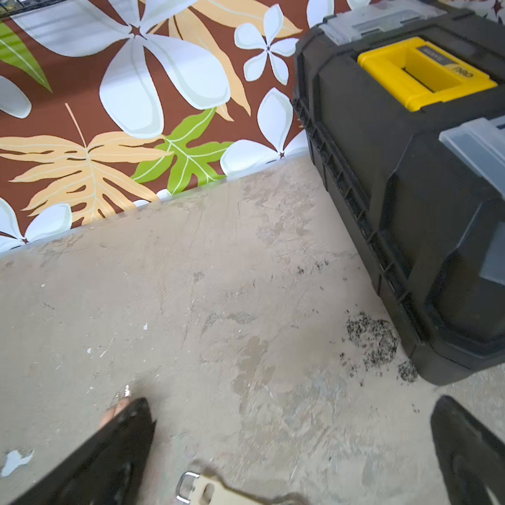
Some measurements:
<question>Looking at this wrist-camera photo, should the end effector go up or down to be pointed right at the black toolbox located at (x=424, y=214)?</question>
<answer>The answer is up.</answer>
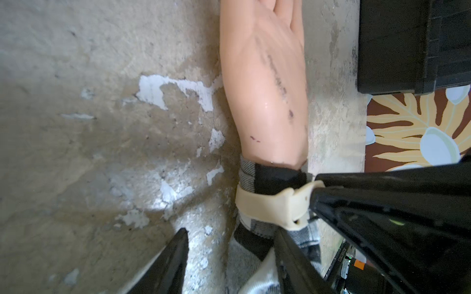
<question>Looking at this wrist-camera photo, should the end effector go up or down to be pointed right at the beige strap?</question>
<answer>The answer is up.</answer>
